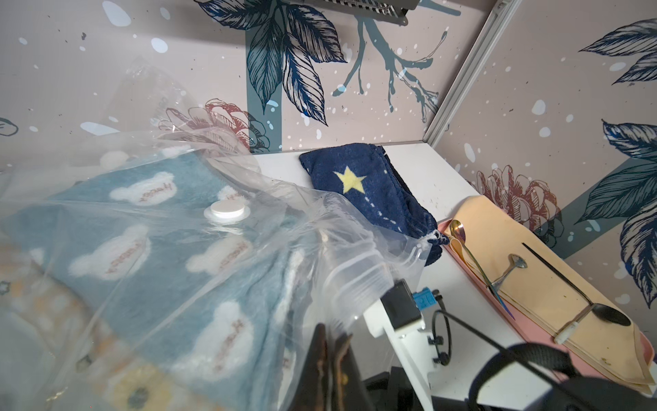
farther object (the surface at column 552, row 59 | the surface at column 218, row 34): surface at column 552, row 59
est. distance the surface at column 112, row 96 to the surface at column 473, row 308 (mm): 774
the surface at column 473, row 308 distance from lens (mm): 431
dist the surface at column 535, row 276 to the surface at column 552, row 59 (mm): 488
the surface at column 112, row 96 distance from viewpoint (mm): 432
